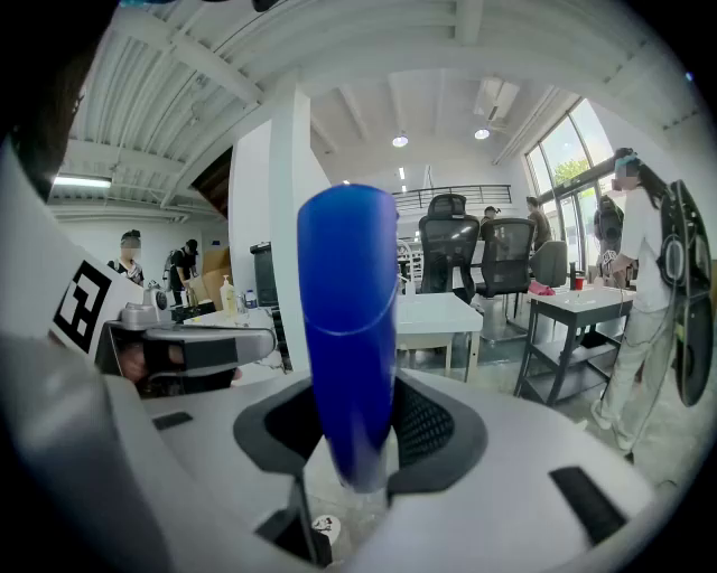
Give the depth of the spot at pixel x=287, y=241 relative to the camera. Give it in cm. A rough figure will do.
101
Looking at this photo, what's the depth of the spot at pixel x=254, y=276? Give it in cm. A rough figure will do.
158
Okay, the spot at pixel x=458, y=331 versus the spot at pixel x=440, y=282: which one's closer to the camera?
spot at pixel x=458, y=331
Compute the depth of the spot at pixel x=429, y=259 in camera coordinates. Give it in cm. A rough figure will do.
117
Could you check if the spot at pixel x=328, y=385 is closer to the camera than 10 centimetres? (yes/no)
yes
Give me the depth of the spot at pixel x=437, y=227. Give it in cm. A rough figure will do.
109
What is the Euclidean distance between the spot at pixel x=437, y=227 and the spot at pixel x=458, y=331? Give it in cm. A rough figure will do.
81
